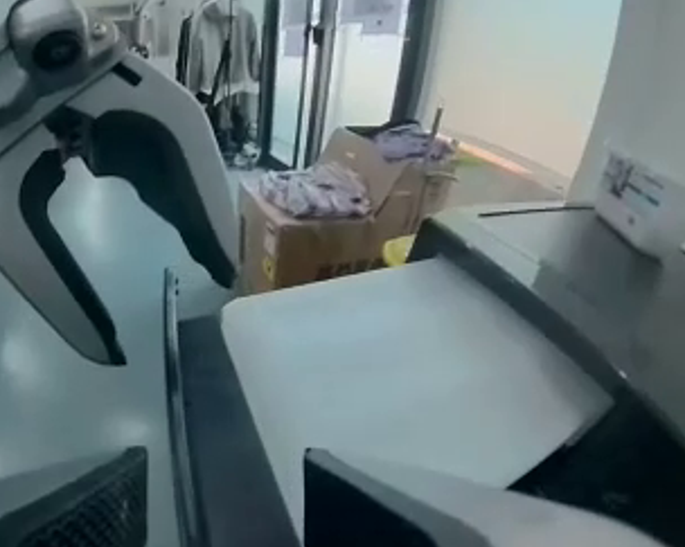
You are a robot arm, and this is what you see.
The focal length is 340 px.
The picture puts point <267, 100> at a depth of two hundred ninety-three centimetres.
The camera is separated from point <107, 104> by eleven centimetres.
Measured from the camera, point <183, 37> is two hundred sixty-one centimetres away.
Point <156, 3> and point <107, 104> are five hundred twenty-two centimetres apart.
